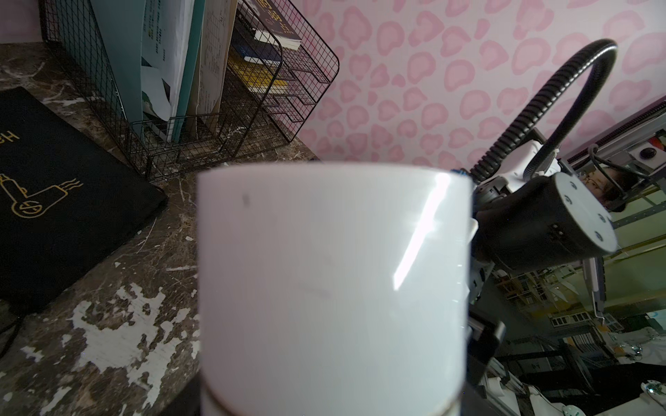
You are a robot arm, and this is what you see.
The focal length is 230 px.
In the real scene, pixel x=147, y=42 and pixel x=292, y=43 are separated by 28.8 cm, point to point.
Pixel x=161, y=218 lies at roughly 38.5 cm from the camera.
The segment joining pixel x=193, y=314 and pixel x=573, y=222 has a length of 42.6 cm.
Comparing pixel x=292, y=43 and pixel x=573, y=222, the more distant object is pixel x=292, y=43.
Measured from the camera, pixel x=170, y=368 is 30.1 cm away.
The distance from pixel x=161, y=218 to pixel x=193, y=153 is 15.7 cm.
